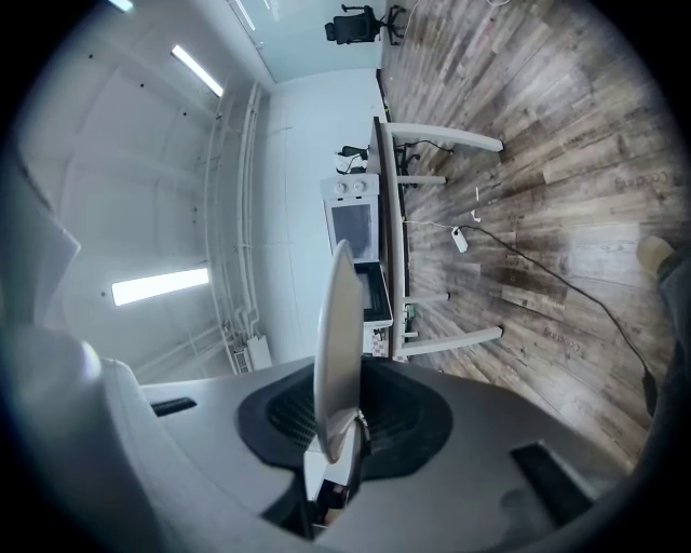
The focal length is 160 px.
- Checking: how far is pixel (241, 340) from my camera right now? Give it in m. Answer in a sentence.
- The z-distance from the camera to pixel (241, 340) is 2.56 metres.
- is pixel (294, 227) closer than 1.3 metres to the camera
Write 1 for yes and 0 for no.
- 0
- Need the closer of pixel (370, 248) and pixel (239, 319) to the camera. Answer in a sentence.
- Between pixel (370, 248) and pixel (239, 319), the one more in the foreground is pixel (370, 248).
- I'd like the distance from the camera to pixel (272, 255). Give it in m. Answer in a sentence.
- From the lens, pixel (272, 255) is about 2.92 metres away.
